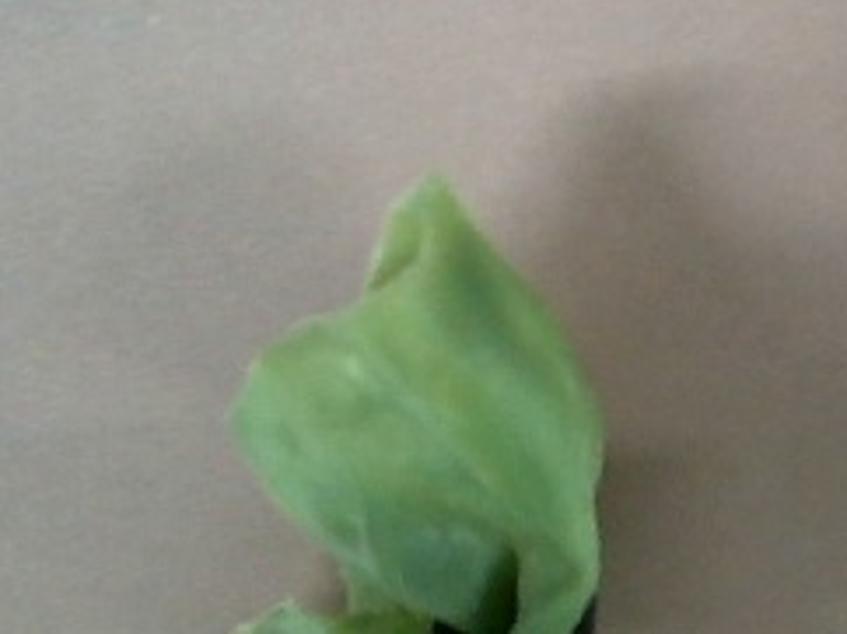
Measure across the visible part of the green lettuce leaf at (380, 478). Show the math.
Real size ≈ 3.4 cm
Edges: (250, 463), (595, 503)
Apparent size = sqrt((595 - 250)^2 + (503 - 463)^2) = 347 px
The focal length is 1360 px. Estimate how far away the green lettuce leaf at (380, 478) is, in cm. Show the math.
Distance = focal length * real size / apparent size = 1360 * 3.4 / 347 = 13.3 cm
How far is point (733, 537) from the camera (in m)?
0.179
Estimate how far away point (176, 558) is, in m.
0.186
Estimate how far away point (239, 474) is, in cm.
18.1
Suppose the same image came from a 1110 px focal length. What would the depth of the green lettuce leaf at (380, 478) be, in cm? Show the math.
Distance = focal length * real size / apparent size = 1110 * 3.4 / 347 = 10.9 cm
